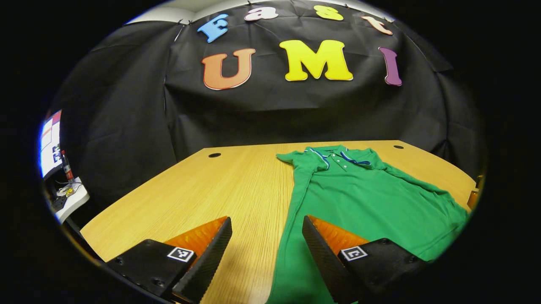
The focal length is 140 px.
> Which of the counter seen at (237,190) or the black cloth wall seen at (296,110) is the shorter distance from the camera?
A. the counter B. the black cloth wall
A.
> Depth estimate for the green polo shirt seen at (359,198), please.
A. 20.3 centimetres B. 43.2 centimetres
A.
> Who's closer to the camera, the spot at pixel (269,180) or the spot at pixel (300,186)?
A. the spot at pixel (269,180) B. the spot at pixel (300,186)
B.
> What is the distance between the black cloth wall seen at (296,110) and the counter seen at (237,190), measured point to point?
A. 228.8 centimetres B. 107.5 centimetres C. 487.1 centimetres D. 50.5 centimetres
D.
